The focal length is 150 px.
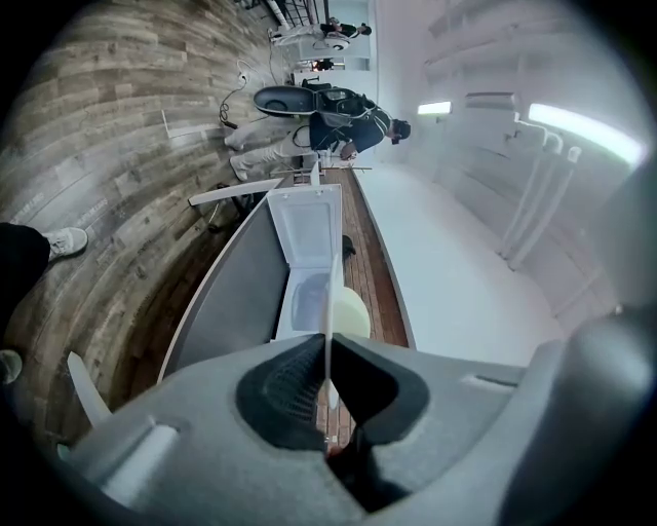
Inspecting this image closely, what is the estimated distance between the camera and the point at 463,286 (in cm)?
99.7

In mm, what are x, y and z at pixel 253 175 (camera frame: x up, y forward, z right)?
(1029, 1608, -908)

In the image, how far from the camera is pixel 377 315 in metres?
1.04

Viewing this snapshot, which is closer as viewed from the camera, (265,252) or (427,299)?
(265,252)

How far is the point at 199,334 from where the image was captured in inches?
8.13

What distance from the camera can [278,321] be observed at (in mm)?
565

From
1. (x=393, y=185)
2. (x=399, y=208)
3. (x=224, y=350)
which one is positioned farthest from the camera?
(x=393, y=185)

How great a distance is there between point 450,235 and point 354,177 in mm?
2493

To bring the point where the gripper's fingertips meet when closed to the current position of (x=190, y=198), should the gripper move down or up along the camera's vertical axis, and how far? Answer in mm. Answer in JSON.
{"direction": "up", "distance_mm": 482}

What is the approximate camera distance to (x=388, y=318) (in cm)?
101.0

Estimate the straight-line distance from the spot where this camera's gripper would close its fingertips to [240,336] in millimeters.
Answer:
336

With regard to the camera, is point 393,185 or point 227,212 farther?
point 393,185

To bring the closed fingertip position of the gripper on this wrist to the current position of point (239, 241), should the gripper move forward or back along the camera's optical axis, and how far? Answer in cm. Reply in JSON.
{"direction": "forward", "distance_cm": 24.0}

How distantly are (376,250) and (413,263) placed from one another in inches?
16.71

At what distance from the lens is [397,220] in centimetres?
170.4

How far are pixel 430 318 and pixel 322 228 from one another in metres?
0.88

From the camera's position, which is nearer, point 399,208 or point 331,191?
point 331,191

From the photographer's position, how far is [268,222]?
512 millimetres

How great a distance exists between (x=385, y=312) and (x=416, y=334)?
0.28 meters

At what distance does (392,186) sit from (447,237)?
1.59 m

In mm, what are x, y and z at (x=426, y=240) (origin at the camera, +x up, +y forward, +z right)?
(203, 1415, 993)

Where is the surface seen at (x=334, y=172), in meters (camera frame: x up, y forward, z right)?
(2.452, 3.921, 0.145)

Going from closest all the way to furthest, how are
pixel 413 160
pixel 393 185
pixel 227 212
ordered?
1. pixel 227 212
2. pixel 393 185
3. pixel 413 160

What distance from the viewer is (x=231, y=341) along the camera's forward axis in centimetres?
28.9

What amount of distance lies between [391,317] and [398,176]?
334.8 centimetres

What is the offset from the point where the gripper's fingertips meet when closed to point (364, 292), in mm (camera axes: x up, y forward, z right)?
(-195, 1077, 276)

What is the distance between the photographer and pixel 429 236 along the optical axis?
1468 millimetres
